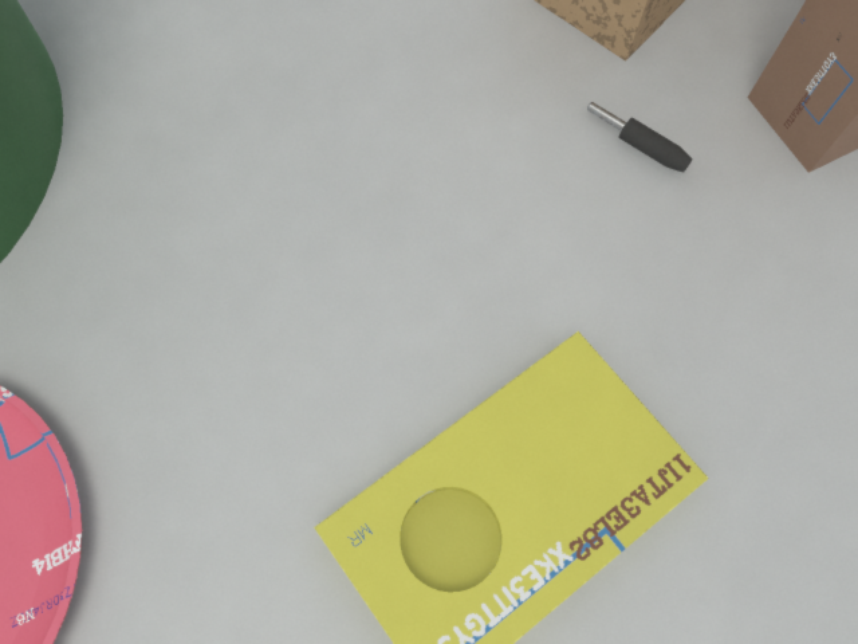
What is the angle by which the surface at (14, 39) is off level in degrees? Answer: 89 degrees
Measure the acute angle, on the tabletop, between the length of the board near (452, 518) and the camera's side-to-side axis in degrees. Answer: 37 degrees
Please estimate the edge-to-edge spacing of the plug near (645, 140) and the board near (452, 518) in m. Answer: 0.086 m
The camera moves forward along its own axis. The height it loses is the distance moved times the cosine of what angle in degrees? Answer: 22 degrees
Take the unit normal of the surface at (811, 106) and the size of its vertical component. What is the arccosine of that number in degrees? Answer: 90 degrees
